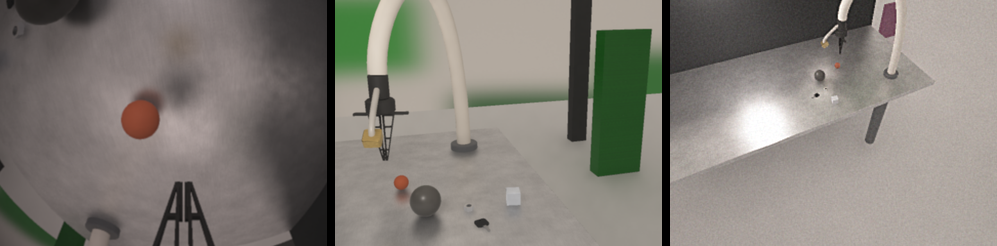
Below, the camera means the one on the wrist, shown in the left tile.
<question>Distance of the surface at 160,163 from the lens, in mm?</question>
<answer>194 millimetres</answer>
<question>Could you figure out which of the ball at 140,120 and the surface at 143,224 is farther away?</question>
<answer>the surface at 143,224</answer>
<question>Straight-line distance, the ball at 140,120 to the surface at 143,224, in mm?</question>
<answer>268 millimetres</answer>
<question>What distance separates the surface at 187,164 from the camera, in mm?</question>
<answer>191 millimetres</answer>
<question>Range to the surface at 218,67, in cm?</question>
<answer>13.4 centimetres</answer>
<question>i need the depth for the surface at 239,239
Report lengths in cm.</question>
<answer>31.7 centimetres</answer>
